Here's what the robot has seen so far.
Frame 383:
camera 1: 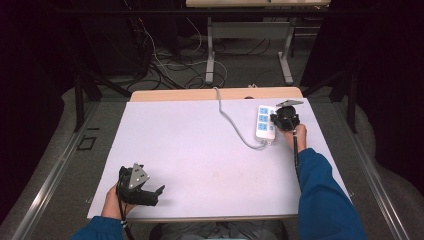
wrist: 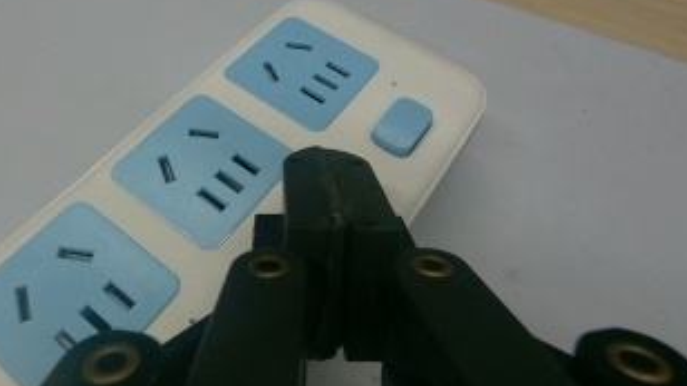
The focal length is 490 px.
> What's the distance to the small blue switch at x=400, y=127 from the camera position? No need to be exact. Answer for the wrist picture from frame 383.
13 cm or so.
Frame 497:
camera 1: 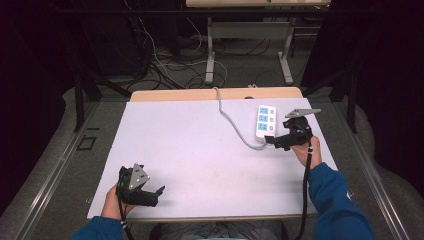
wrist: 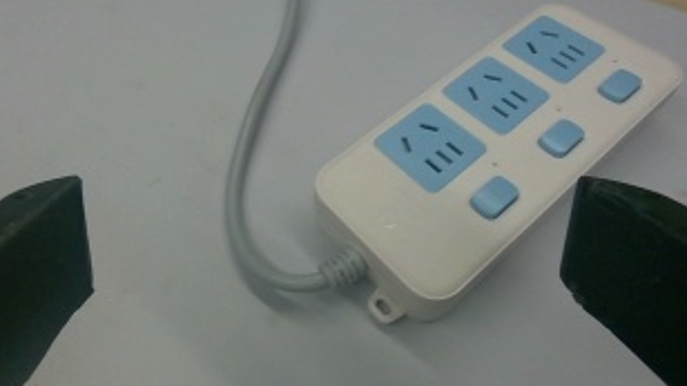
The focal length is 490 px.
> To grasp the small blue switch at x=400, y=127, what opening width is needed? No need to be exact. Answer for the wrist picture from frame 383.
About 1 cm, judging by the image.
